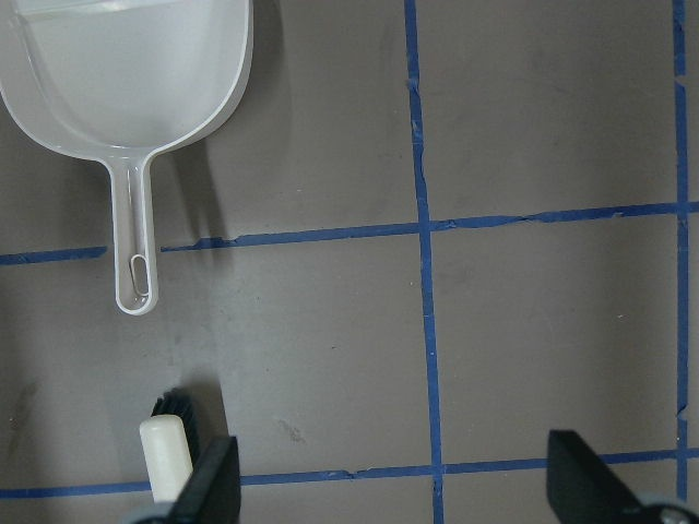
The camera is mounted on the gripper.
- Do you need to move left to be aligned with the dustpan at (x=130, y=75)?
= yes
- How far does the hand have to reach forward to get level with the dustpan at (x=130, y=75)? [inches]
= 12.7
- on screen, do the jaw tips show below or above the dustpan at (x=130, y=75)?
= below
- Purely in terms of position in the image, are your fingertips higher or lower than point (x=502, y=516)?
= higher
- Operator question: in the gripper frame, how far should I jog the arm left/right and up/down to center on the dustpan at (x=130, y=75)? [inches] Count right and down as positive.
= -8.6, -7.8
